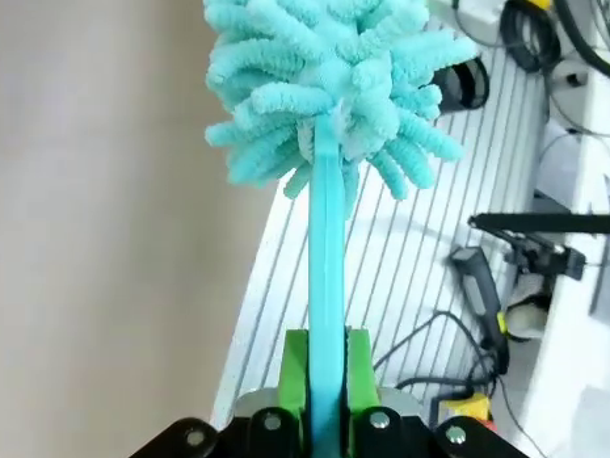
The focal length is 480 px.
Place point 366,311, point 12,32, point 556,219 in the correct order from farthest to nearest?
point 366,311 > point 556,219 > point 12,32

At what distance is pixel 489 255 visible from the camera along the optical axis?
730 mm

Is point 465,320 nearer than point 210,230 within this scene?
No

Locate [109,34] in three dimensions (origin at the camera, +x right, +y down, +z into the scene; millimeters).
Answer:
(-159, -159, 344)

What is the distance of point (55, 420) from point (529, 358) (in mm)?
685

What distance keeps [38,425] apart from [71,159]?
0.732 ft

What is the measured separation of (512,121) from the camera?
0.755 m

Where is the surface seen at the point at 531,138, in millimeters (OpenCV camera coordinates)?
(407, -161, 777)

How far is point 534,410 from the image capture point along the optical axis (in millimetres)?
659

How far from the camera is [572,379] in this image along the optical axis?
0.698 meters

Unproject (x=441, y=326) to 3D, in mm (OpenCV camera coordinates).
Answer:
(208, 148, 697)

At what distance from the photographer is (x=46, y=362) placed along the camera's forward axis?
0.336 metres

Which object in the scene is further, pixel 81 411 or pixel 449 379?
pixel 449 379

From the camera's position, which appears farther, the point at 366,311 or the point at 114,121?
the point at 366,311

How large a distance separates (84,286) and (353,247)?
0.365m

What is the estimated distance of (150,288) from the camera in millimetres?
373

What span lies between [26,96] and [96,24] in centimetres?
8.1

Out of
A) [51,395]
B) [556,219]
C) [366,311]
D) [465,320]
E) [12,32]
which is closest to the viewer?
[12,32]

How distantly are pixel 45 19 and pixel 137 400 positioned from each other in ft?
1.073

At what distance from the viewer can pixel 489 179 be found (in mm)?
733

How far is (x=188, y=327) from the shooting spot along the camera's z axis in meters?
0.389

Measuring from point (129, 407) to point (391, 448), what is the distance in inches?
13.33

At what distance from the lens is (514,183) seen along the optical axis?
2.489 ft
